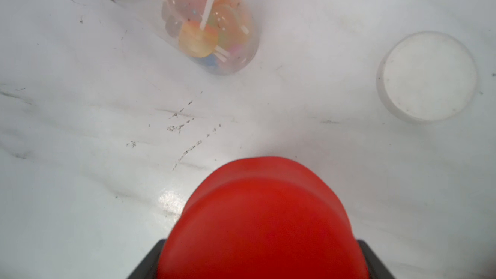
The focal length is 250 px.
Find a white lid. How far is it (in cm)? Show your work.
Location: (426, 71)
Endpoints: (418, 33), (435, 121)
Size in pixels = √((435 - 418)² + (121 - 33)²) = 90 px
Real size ≈ 5.4 cm
Distance from the camera = focal length · real size / size in pixels = 250 · 5.4 / 90 = 15.0 cm
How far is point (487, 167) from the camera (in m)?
0.16
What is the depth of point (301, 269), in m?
0.07
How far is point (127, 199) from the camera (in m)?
0.19
